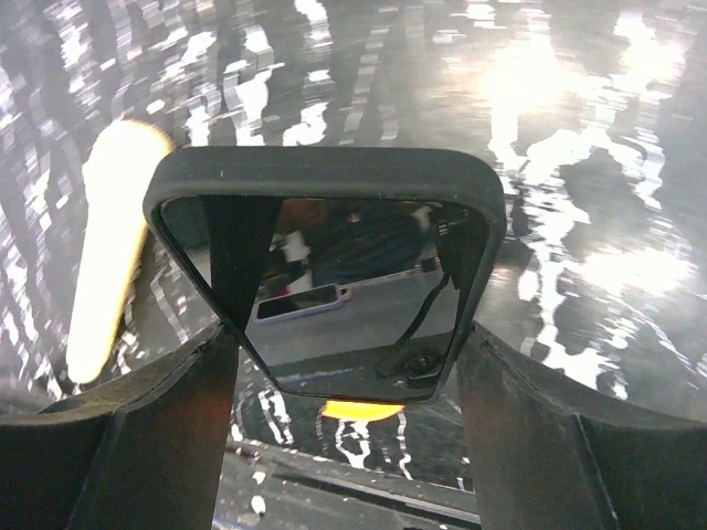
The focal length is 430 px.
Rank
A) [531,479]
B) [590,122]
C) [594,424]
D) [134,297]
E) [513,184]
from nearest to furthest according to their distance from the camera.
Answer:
[594,424] < [531,479] < [590,122] < [513,184] < [134,297]

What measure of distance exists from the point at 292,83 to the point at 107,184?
12.8cm

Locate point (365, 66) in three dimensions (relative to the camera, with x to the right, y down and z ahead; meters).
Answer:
(0.006, -0.107, 0.228)

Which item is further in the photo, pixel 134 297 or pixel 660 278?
pixel 134 297

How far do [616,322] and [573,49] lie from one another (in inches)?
5.15

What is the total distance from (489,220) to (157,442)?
0.247 ft

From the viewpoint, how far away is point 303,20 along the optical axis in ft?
0.767

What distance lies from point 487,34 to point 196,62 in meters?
0.175

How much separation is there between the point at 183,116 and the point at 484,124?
191 mm

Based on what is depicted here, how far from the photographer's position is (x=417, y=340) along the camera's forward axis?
136 millimetres

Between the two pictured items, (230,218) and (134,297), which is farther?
(134,297)

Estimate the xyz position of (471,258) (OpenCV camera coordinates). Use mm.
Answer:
(25, -2, 93)

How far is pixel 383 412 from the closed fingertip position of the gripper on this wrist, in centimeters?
13.2

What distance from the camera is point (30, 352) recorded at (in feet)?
1.436

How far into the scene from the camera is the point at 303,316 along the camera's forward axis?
12.7 centimetres

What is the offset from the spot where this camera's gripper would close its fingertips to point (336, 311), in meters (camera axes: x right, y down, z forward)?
(-0.004, -0.008, -0.025)

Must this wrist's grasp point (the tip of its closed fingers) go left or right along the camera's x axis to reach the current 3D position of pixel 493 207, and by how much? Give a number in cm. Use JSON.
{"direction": "right", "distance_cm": 2.7}

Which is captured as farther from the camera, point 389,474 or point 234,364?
point 389,474

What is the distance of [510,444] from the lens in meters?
0.095

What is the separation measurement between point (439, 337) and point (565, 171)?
0.404 feet

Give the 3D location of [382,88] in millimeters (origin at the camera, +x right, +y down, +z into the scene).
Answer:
(15, -95, 227)

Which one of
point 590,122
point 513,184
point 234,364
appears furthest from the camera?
point 513,184

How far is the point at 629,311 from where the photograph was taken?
21.0cm

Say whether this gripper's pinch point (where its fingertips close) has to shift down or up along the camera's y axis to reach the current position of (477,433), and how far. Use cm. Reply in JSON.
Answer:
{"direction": "down", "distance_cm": 2.6}

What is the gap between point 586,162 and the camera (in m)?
0.200

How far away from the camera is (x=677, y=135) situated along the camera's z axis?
183 mm

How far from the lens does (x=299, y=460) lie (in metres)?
0.331
